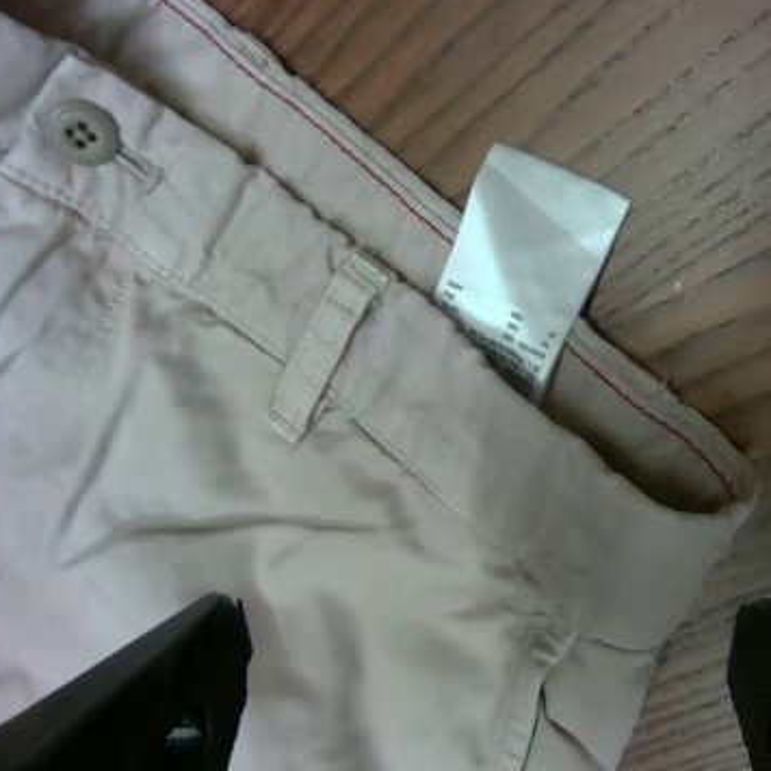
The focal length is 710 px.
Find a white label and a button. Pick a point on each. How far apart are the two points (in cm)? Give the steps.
White label: pixel (538, 265), depth ≈ 16.8 cm
Button: pixel (76, 133), depth ≈ 18.1 cm
Gap across the image ≈ 12.4 cm
Depth gap = 18.1 − 16.8 = 1.3 cm
Total distance = √(gap across the image² + depth gap²) = √(12.4² + 1.3²) = 12.5 cm
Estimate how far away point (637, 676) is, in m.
0.175
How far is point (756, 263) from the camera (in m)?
0.154
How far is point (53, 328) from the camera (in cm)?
19.7
